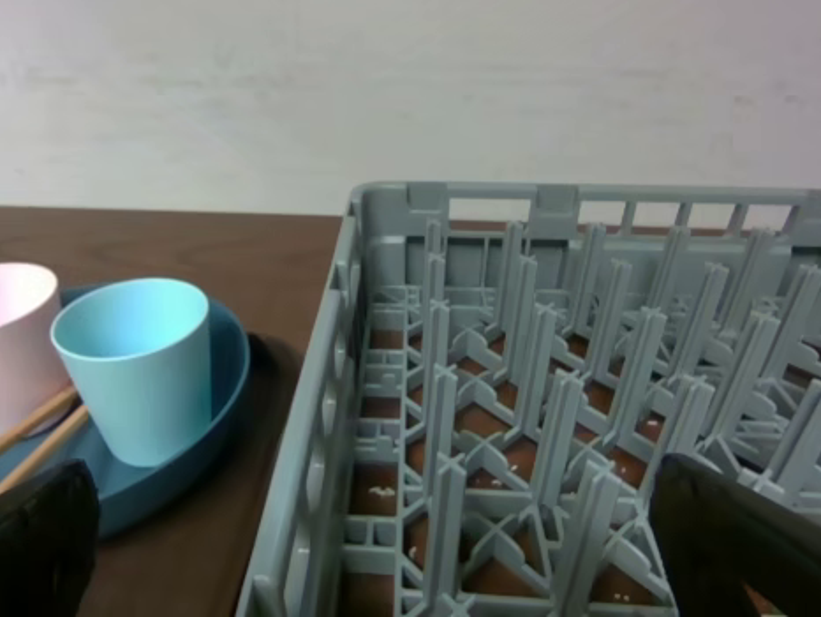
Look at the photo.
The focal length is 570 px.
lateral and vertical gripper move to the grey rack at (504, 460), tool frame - right: 7 cm and down: 13 cm
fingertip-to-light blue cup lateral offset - left: 13 cm
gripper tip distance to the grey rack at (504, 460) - 22 cm
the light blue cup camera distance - 32 cm
